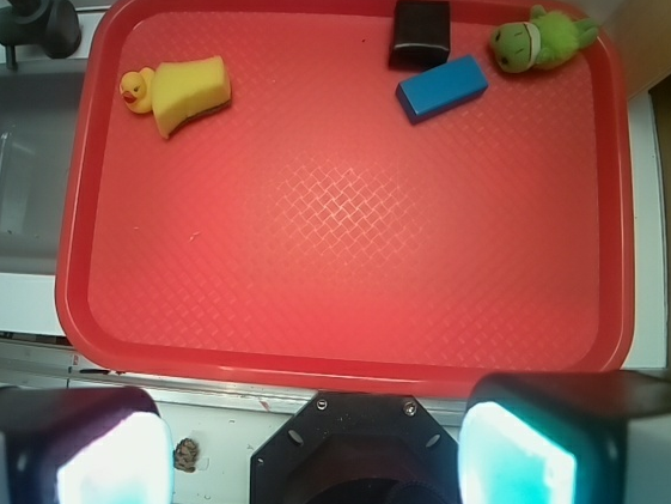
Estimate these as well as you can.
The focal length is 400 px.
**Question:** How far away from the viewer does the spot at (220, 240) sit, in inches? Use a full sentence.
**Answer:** The distance from the camera to the spot at (220, 240) is 11.4 inches.

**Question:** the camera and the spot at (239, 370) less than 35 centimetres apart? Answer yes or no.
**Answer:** yes

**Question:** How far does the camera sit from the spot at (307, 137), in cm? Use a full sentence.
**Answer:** The distance from the camera to the spot at (307, 137) is 30.1 centimetres.

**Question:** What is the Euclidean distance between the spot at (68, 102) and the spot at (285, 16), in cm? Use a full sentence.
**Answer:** The estimated distance from the spot at (285, 16) to the spot at (68, 102) is 20.5 centimetres.

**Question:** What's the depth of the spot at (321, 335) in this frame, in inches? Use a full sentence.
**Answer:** Relative to the camera, the spot at (321, 335) sits at a depth of 11.1 inches.

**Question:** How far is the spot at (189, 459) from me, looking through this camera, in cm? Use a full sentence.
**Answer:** The range from the camera to the spot at (189, 459) is 27.9 centimetres.

